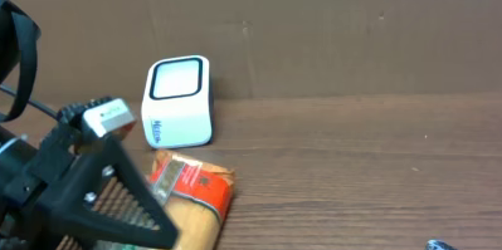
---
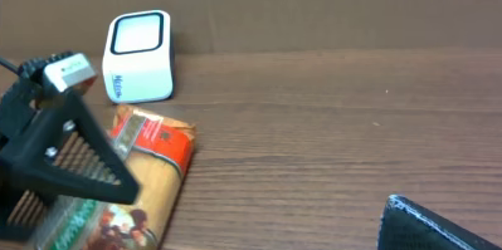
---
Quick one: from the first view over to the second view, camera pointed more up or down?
Down.
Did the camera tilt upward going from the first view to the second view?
No.
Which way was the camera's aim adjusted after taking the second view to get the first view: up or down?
Up.
